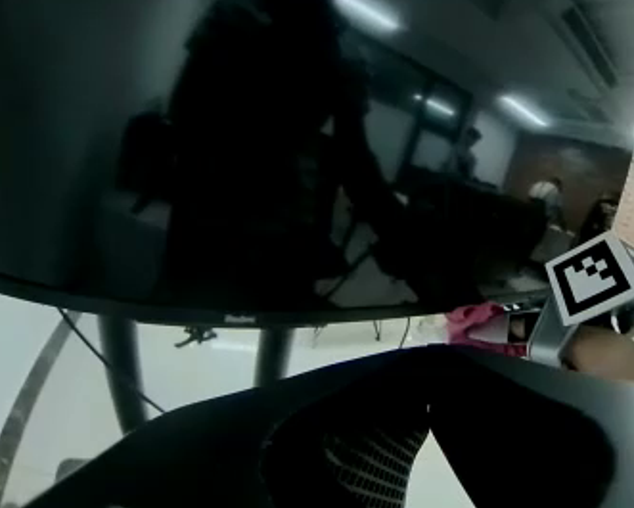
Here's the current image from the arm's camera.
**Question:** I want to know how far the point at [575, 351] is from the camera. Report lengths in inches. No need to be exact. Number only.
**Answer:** 6

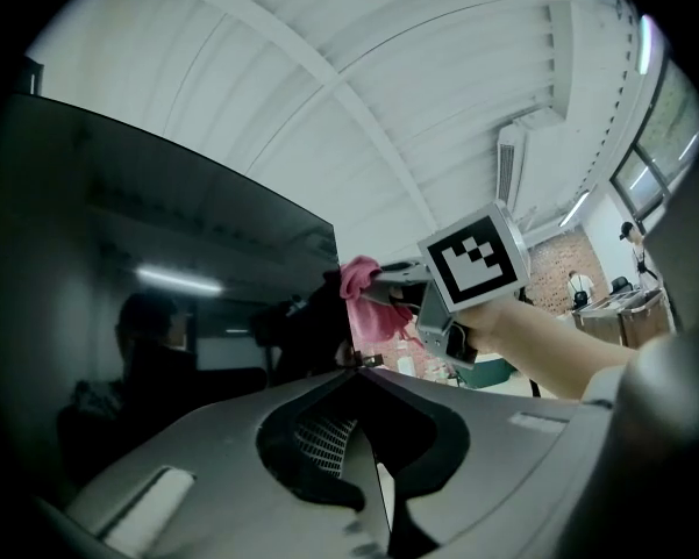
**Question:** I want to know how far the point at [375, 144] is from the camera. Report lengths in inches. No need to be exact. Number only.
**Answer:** 46

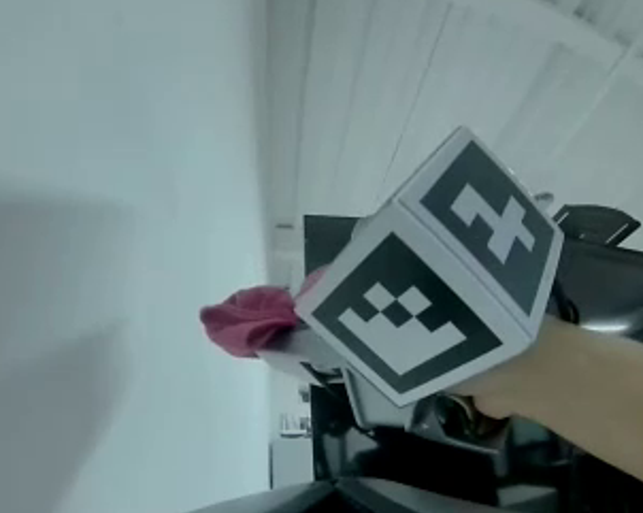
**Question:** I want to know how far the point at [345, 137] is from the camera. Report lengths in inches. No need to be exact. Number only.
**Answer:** 67

